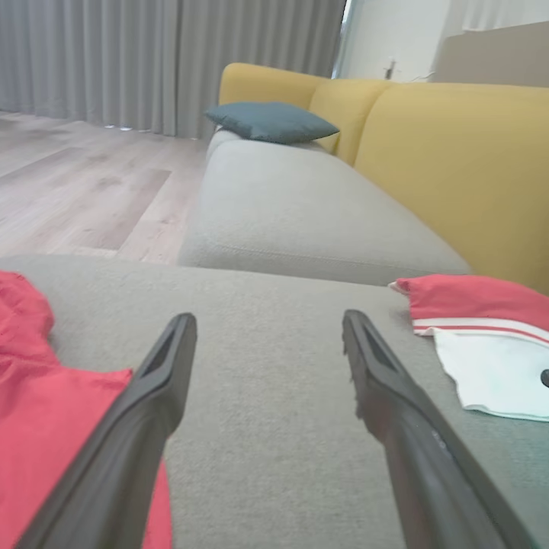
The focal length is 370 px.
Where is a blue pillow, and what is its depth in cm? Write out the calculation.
Pixel: (278, 123)
Opposite edges: (216, 123), (329, 123)
Size in the image = 329 - 216 = 113 px
Physical size ~ 52.0 cm
Depth = focal length * physical size / size in the image = 370 * 52.0 / 113 = 170.3 cm
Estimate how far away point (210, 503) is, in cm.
20.1
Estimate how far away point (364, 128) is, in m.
1.531
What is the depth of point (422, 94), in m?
1.147
